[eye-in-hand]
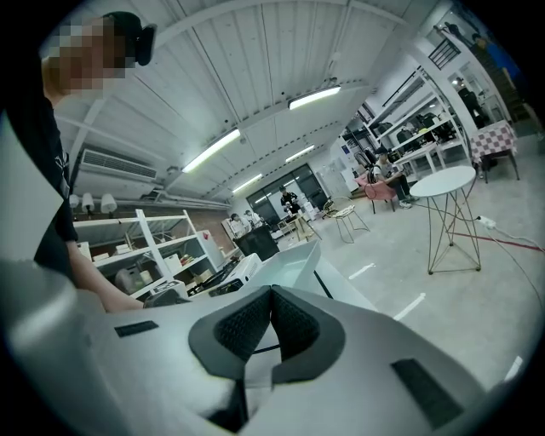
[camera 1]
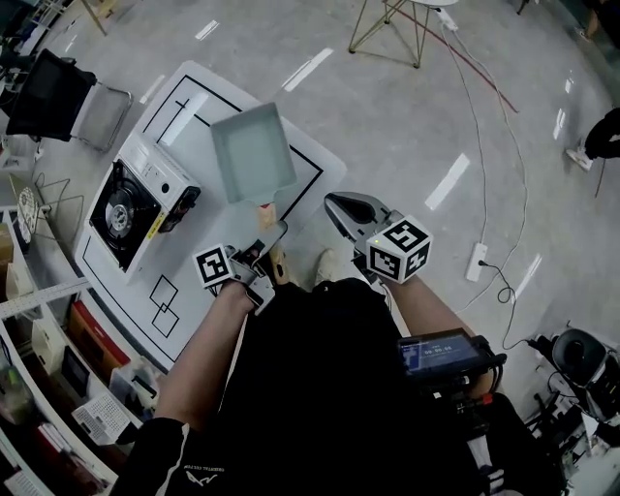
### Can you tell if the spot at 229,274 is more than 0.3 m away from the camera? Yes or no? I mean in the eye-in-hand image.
yes

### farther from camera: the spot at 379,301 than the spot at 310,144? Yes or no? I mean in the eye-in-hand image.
no

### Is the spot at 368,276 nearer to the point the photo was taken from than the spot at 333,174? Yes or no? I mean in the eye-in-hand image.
yes

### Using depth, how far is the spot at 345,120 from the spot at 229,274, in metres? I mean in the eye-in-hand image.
Around 5.62 m, point to point.

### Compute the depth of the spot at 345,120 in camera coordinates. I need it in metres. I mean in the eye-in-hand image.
It's 3.53 m away.

